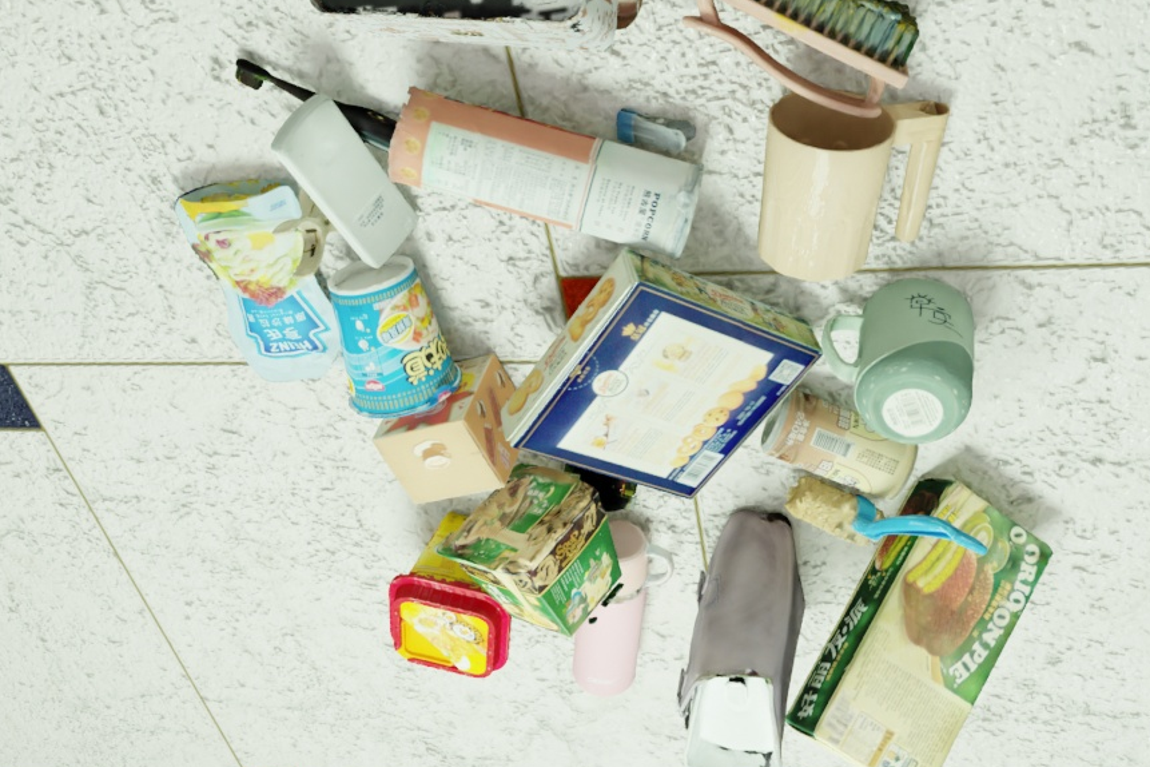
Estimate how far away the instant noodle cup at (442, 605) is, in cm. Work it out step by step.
Endpoints: (451, 511), (451, 672)
True span ≈ 15.3 cm
Span in the image = 672 - 511 = 161 px
Focal length ≈ 1230 px
Depth = focal length * true span / span in the image = 1230 * 15.3 / 161 = 116.9 cm
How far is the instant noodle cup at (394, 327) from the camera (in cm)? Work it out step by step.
Endpoints: (391, 257), (422, 413)
True span ≈ 13.0 cm
Span in the image = sqrt((422 - 391)^2 + (413 - 257)^2) = 159 px
Depth = focal length * true span / span in the image = 1230 * 13.0 / 159 = 100.6 cm
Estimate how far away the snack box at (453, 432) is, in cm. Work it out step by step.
Endpoints: (392, 472), (515, 386)
True span ≈ 12.9 cm
Span in the image = sqrt((515 - 392)^2 + (472 - 386)^2) = 150 px
Depth = focal length * true span / span in the image = 1230 * 12.9 / 150 = 105.8 cm
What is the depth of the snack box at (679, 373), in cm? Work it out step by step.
Endpoints: (506, 437), (817, 342)
True span ≈ 25.1 cm
Span in the image = sqrt((817 - 506)^2 + (437 - 342)^2) = 325 px
Depth = focal length * true span / span in the image = 1230 * 25.1 / 325 = 95.0 cm
